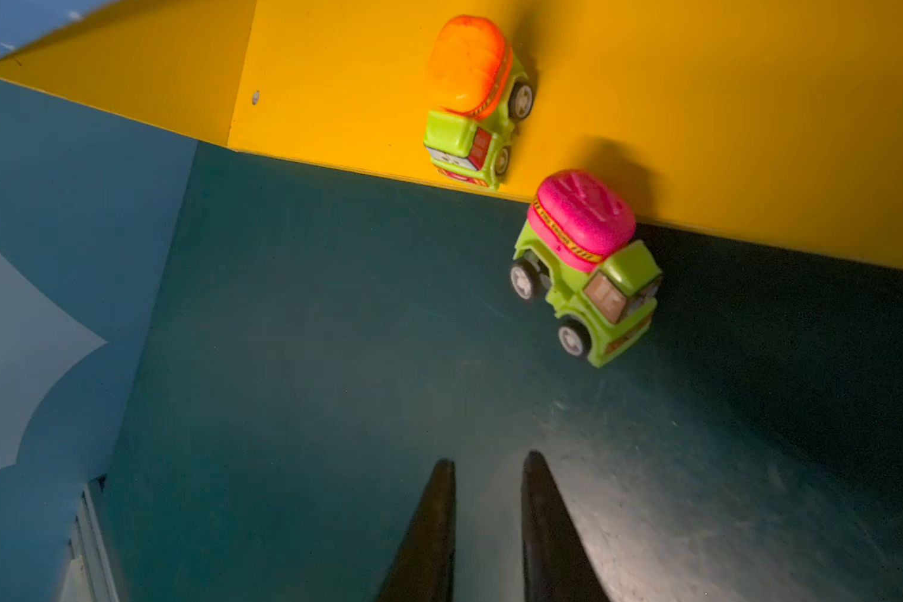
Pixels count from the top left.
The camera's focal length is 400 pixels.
What's the fingertip-to-target distance if the target is the orange-topped green car at (481, 92) (inches)? Spell it out. Answer: four inches
My fingers vs the pink-topped green car at (579, 258): how far apart, left to right (inches)? Spell it out. Answer: one inch right
With 1 inch more along my pointing direction, would I still be short of the pink-topped green car at (579, 258)? Answer: yes
